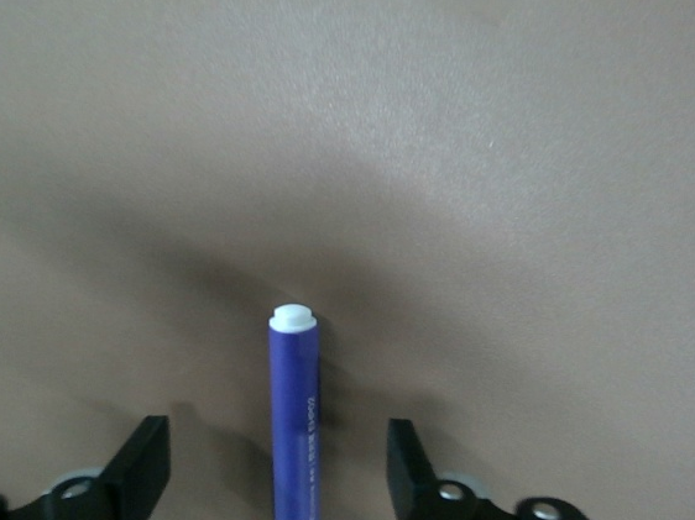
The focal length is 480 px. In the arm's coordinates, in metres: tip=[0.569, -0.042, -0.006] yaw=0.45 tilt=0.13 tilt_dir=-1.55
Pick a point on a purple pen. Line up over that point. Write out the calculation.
Purple pen: pixel (293, 430)
Spot straight below the gripper: (278, 438)
Error right in the picture ≈ 0.006 m
Error up in the picture ≈ 0.010 m
Picture right, in the arm's axes = (cos(yaw), sin(yaw)) = (cos(0.45), sin(0.45)) = (0.900, 0.435)
Picture up, in the arm's axes = (-sin(yaw), cos(yaw)) = (-0.435, 0.900)
Move = error right * picture right + error up * picture up = 0.006 * (0.900, 0.435) + 0.010 * (-0.435, 0.900) = (0.001, 0.012) m
Goal = tip + move = (0.569, -0.042) + (0.001, 0.012) = (0.570, -0.030) m
Distance to move = sqrt(0.001^2 + 0.012^2) = 0.012 m
Lined up to begin with (within 0.02 m)? 0.012 < 0.02, so yes
